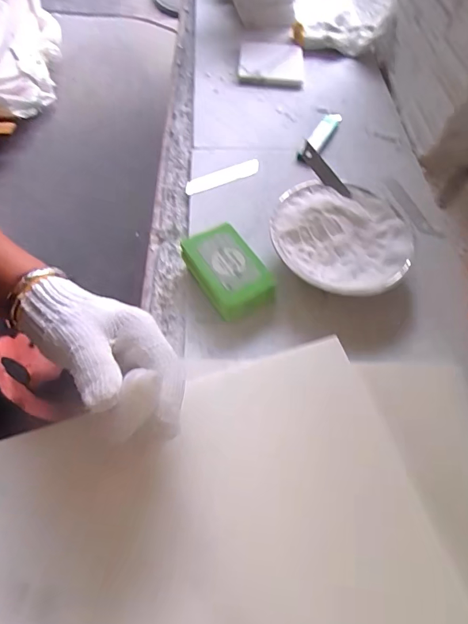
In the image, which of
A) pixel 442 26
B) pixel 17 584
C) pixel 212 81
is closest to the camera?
pixel 17 584

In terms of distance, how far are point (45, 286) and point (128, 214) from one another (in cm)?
176.3

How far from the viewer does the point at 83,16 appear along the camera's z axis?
216.6 centimetres

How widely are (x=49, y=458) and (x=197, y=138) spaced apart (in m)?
0.421

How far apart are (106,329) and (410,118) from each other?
0.541 metres

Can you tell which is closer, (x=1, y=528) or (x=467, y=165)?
(x=1, y=528)

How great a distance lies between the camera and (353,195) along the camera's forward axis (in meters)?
0.472

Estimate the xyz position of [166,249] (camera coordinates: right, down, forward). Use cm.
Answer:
(-7.7, -7.3, 48.6)

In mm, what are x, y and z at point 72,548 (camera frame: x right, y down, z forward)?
(-111, 163, 321)

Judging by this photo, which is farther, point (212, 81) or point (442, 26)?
point (212, 81)

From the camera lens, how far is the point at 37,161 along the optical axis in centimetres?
188.2

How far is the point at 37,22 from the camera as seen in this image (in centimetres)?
184.8

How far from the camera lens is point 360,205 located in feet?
1.530

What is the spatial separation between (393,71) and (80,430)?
66.8 centimetres

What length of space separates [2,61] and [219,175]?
5.599 feet

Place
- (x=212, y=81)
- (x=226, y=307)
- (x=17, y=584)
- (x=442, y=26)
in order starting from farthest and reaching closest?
(x=212, y=81) > (x=442, y=26) > (x=226, y=307) > (x=17, y=584)

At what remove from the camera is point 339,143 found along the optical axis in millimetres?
572

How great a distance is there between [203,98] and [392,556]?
60.1 centimetres

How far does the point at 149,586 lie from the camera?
1.033 feet

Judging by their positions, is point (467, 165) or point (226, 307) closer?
point (226, 307)

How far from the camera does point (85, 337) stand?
11.80 inches

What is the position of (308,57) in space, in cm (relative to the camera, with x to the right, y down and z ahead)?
(12.7, -43.4, 68.0)

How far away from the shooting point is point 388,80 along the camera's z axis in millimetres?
657
